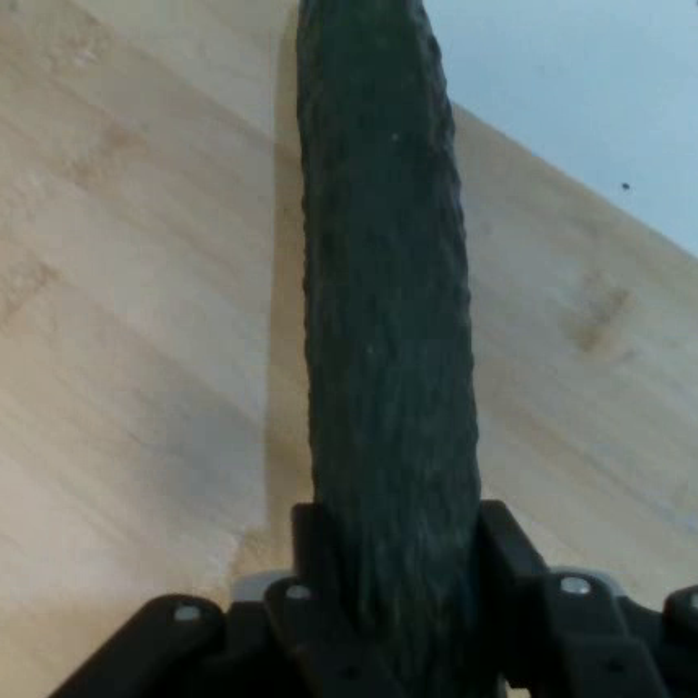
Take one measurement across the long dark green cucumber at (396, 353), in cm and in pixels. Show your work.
Actual size: about 2.9 cm
Opposite edges: (307, 359), (471, 349)
Size in pixels = sqrt((471 - 307)^2 + (359 - 349)^2) = 164 px
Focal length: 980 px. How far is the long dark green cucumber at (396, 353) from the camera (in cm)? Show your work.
Distance from the camera = focal length * actual size / size in pixels = 980 * 2.9 / 164 = 17.3 cm
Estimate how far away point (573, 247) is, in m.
0.271
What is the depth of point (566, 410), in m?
0.252
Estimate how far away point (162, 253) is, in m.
0.265
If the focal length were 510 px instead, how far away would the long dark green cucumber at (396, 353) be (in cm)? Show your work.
Distance from the camera = focal length * actual size / size in pixels = 510 * 2.9 / 164 = 9.0 cm
